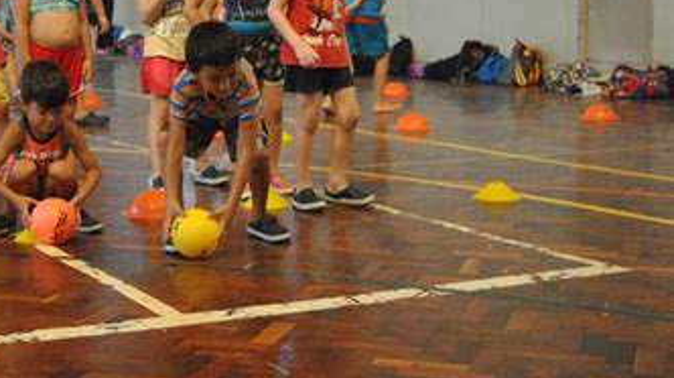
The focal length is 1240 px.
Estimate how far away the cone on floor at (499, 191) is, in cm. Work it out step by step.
Opposite edges: (473, 195), (519, 196)
Actual size ≈ 24.5 cm
Size in pixels = sqrt((519 - 473)^2 + (196 - 195)^2) = 46 px
Depth = focal length * actual size / size in pixels = 1240 * 24.5 / 46 = 660.4 cm
